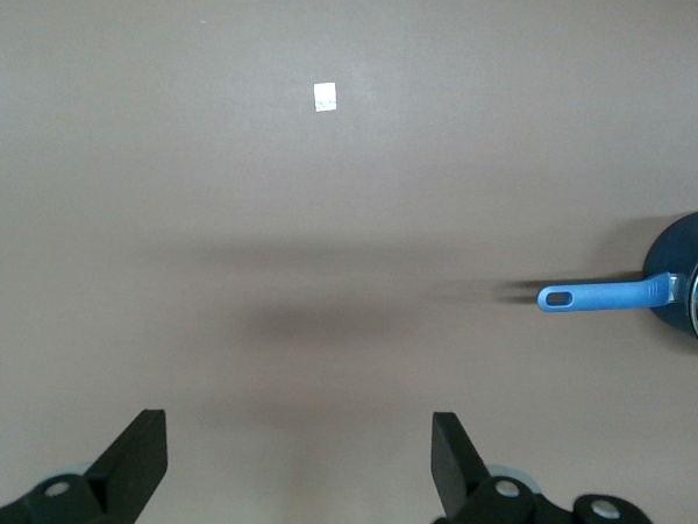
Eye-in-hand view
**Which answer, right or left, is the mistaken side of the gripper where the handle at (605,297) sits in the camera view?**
left

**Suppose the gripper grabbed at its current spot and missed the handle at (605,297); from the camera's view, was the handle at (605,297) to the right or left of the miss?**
right

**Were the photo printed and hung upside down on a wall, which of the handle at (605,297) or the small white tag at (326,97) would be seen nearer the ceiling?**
the handle

